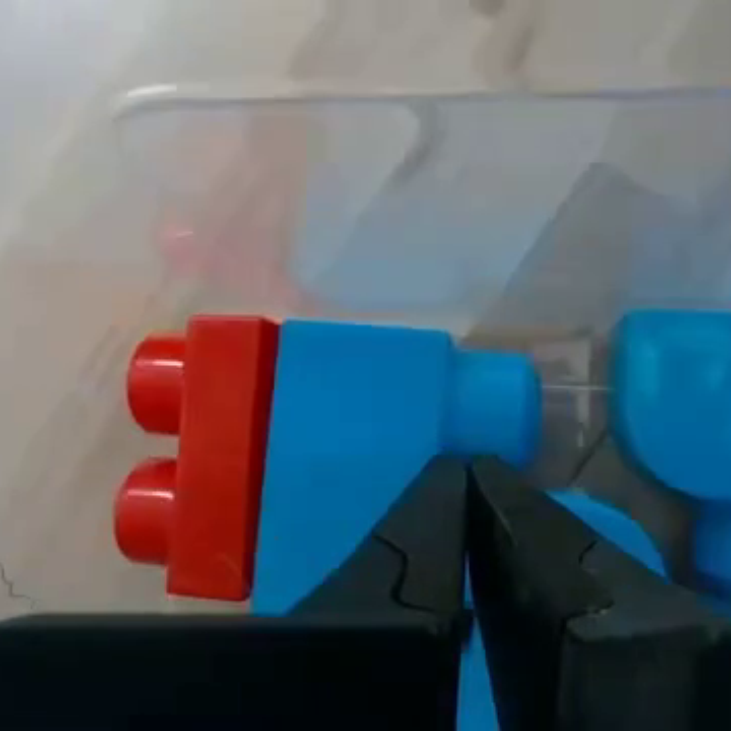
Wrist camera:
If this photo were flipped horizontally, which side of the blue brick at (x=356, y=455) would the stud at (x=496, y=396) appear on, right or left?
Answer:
left
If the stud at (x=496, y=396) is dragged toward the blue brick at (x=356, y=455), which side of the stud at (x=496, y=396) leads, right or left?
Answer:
left
